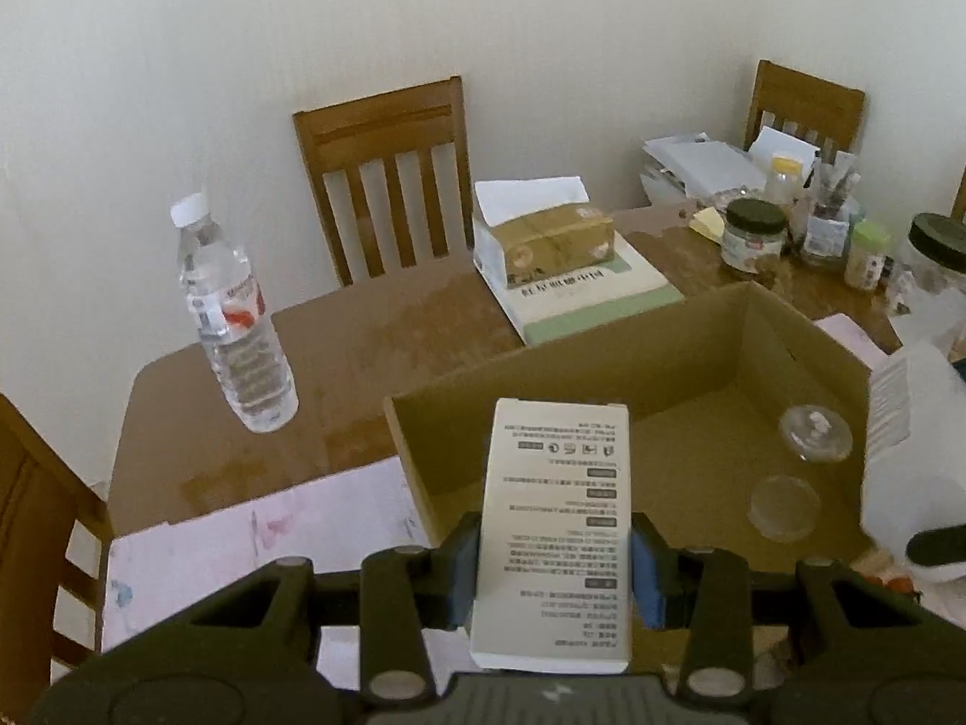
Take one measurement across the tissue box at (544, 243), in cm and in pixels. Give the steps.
True size ≈ 7.4 cm
Endpoints: (539, 210), (550, 277)
Size in pixels = √((550 − 539)² + (277 − 210)²) = 68 px
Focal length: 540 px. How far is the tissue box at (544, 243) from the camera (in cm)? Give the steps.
Depth = focal length × true size / size in pixels = 540 × 7.4 / 68 = 58.8 cm
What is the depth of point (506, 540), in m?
0.13
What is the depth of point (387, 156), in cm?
109.3
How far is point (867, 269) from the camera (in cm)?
55.7
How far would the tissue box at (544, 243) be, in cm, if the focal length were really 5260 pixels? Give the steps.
Depth = focal length × true size / size in pixels = 5260 × 7.4 / 68 = 572.4 cm
